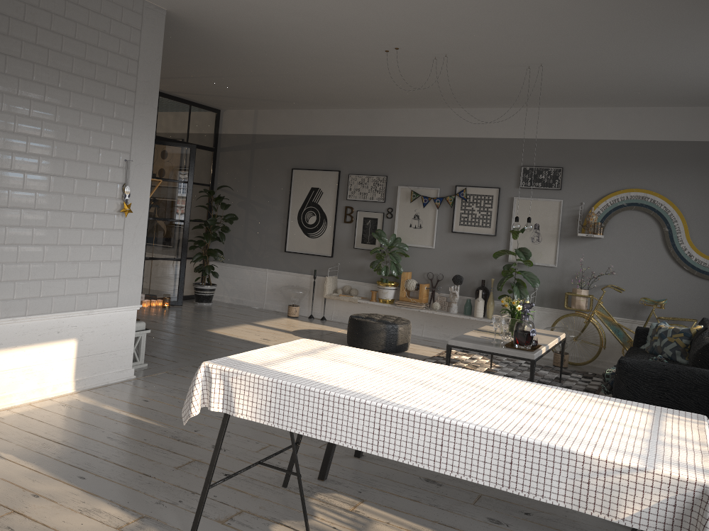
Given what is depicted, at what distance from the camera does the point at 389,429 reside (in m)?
2.25

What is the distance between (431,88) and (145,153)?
11.2 feet

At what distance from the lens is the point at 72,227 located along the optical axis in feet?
14.6

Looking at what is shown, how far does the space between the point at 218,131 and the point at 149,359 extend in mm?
4981

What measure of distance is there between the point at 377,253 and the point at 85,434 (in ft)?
17.2

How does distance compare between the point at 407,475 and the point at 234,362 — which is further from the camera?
the point at 407,475

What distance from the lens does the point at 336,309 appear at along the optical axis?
8.91 metres

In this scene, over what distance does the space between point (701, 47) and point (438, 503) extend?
3941mm

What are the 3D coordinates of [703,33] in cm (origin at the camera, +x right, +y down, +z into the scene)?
(253, -168, 443)

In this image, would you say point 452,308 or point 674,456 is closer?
point 674,456

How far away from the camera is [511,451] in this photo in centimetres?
205

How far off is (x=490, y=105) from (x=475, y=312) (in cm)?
256

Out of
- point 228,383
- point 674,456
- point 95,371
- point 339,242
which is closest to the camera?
point 674,456

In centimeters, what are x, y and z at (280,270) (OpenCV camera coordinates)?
(-109, 7, 933)

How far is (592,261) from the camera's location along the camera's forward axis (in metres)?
7.30

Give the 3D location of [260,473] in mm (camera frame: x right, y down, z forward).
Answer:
(-518, 1137, 3534)

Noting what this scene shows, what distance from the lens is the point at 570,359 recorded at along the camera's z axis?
744cm

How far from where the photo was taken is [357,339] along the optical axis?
23.1 feet

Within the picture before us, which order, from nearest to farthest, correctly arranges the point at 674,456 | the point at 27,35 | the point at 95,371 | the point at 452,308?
the point at 674,456 → the point at 27,35 → the point at 95,371 → the point at 452,308

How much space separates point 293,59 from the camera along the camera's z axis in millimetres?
6223

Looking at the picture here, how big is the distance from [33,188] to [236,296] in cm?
567

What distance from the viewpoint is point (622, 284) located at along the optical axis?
7.16 metres

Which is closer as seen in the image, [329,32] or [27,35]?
[27,35]
